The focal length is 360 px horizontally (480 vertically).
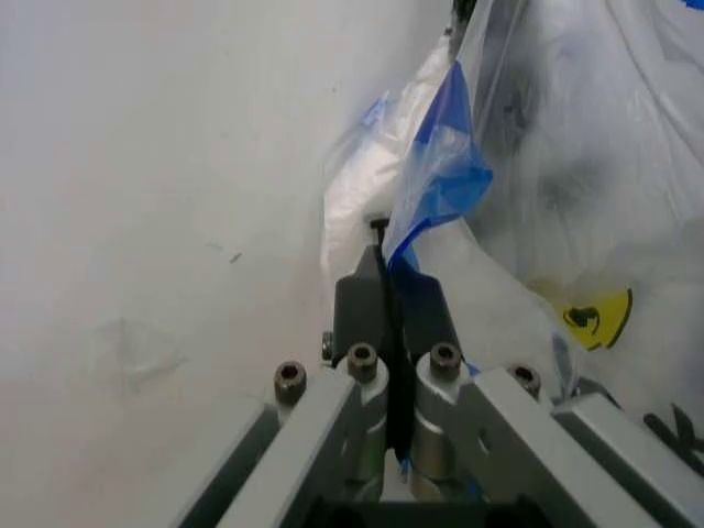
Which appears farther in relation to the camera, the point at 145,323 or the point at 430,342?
the point at 145,323

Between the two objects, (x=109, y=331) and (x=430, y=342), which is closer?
(x=430, y=342)

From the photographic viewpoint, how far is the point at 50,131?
264mm

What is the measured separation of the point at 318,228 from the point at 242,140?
0.093m

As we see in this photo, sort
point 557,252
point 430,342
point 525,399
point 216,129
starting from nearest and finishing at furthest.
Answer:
1. point 525,399
2. point 430,342
3. point 216,129
4. point 557,252

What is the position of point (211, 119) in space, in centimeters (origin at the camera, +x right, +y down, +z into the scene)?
(-11.4, -9.0, 29.2)

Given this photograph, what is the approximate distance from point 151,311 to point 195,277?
0.158ft

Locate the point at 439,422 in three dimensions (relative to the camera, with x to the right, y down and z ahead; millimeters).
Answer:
(22, 29, 88)

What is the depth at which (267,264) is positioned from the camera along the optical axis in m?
0.350

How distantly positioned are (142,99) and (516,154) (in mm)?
320

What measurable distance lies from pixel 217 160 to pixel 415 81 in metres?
0.178

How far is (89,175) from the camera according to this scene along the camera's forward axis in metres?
0.281

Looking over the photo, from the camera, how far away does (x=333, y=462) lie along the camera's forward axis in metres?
0.074

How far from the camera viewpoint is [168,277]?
327 mm

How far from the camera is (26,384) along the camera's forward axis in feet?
1.063

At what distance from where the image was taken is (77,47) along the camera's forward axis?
0.251 m

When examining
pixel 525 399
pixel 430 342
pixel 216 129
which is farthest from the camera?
pixel 216 129

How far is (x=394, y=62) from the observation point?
31.6 cm

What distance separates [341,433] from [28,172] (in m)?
0.321

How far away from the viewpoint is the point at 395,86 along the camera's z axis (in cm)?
32.3

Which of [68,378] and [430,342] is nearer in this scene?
[430,342]

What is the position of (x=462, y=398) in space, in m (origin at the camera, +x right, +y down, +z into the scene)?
(0.025, 0.023, 0.081)

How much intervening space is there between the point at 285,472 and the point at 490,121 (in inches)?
12.18
